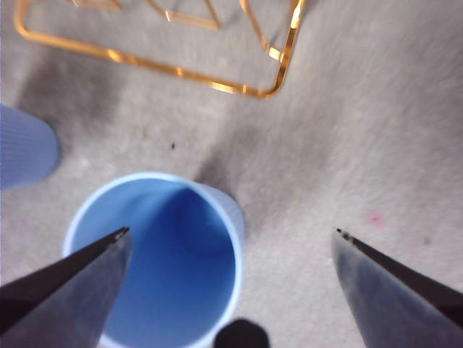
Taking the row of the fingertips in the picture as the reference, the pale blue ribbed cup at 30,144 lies above it.
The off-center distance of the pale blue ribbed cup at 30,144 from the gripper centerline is 148 millimeters to the left.
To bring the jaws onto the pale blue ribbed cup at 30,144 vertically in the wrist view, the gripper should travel 6 millimeters up.
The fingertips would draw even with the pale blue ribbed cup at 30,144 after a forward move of 121 millimeters.
